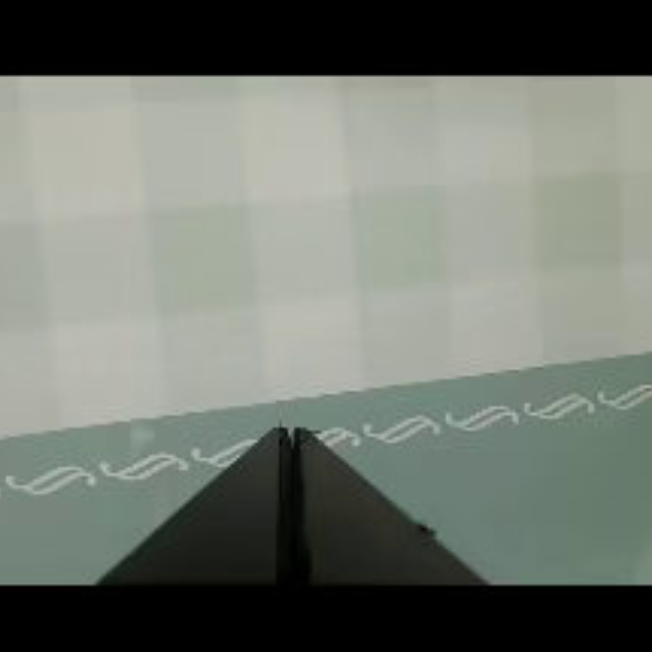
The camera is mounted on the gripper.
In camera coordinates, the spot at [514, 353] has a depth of 30.3 centimeters.
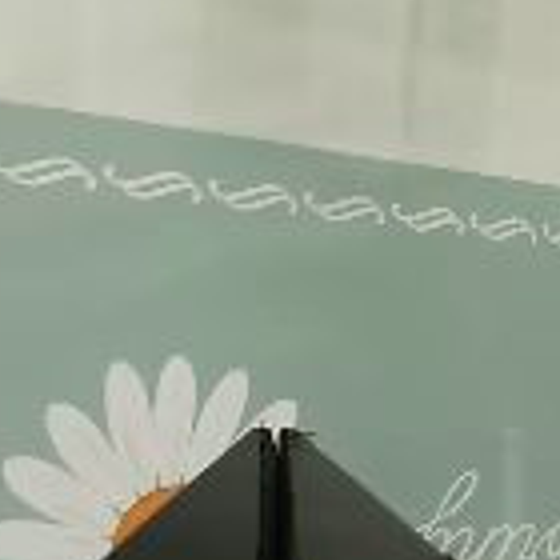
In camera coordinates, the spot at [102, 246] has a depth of 29.3 centimeters.
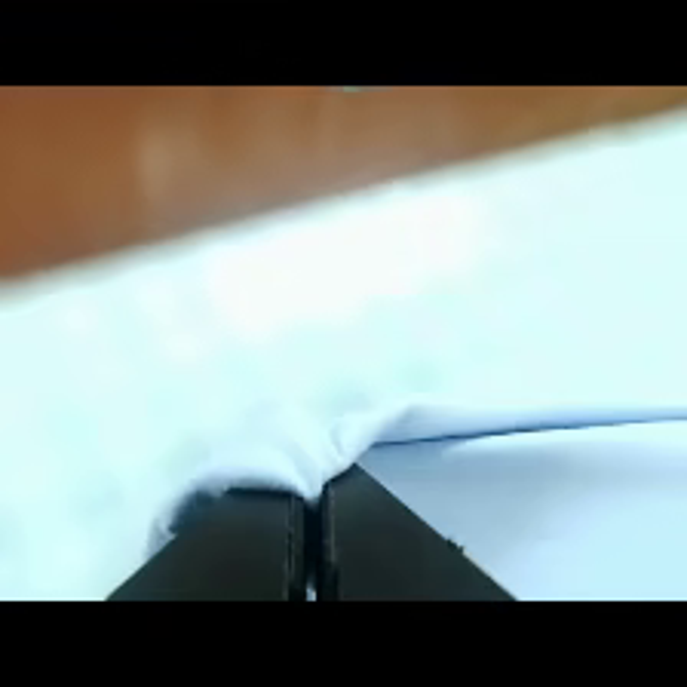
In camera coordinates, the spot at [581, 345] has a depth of 73.3 centimeters.
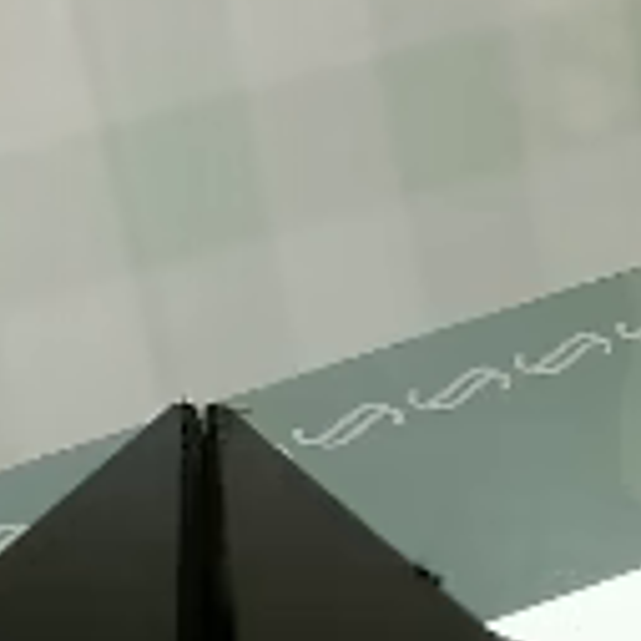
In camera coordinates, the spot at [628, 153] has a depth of 35.6 centimeters.
